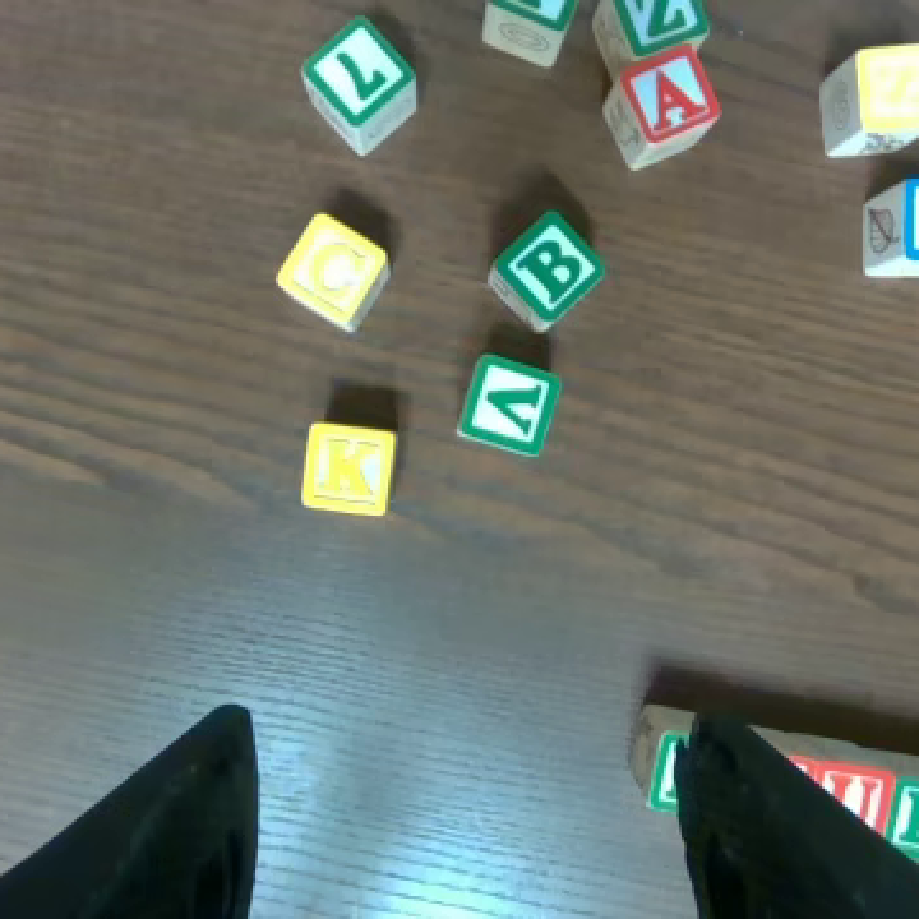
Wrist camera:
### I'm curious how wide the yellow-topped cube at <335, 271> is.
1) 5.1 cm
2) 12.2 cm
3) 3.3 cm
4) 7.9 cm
3) 3.3 cm

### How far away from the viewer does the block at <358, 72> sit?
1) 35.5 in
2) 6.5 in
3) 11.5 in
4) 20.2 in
3) 11.5 in

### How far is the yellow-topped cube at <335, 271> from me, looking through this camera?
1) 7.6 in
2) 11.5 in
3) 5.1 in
2) 11.5 in

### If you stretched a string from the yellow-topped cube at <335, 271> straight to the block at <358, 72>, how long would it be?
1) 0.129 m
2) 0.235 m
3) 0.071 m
3) 0.071 m

